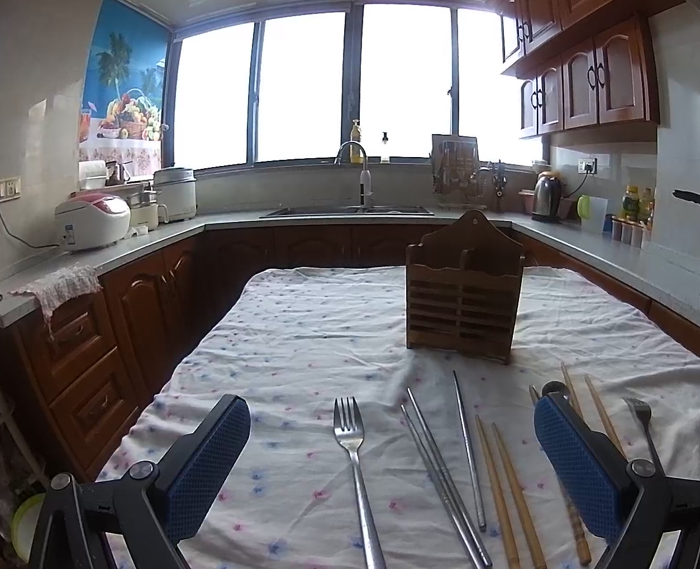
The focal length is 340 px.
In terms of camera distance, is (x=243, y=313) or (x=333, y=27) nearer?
(x=243, y=313)

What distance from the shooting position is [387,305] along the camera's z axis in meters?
0.607

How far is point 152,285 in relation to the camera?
1.140 meters

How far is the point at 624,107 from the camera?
2.628 ft

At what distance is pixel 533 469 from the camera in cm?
23.0

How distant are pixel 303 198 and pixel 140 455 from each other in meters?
1.940

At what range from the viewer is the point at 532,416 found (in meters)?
0.297

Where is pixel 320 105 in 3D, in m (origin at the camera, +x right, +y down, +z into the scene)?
(-0.221, -1.161, 2.021)

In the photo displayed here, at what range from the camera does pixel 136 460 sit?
248 mm

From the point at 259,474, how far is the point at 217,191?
7.131 ft

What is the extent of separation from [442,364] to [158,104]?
2.536 meters

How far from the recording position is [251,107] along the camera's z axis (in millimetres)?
2030

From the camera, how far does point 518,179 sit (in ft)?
6.016

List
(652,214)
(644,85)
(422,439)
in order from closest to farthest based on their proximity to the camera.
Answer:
(422,439), (644,85), (652,214)

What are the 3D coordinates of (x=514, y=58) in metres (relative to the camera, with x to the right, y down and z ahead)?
(0.867, -1.286, 1.458)

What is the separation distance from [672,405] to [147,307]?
1.415 m

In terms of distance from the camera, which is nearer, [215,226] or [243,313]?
[243,313]

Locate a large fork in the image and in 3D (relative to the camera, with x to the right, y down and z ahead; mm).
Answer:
[357,479], at (2, 156, 244)
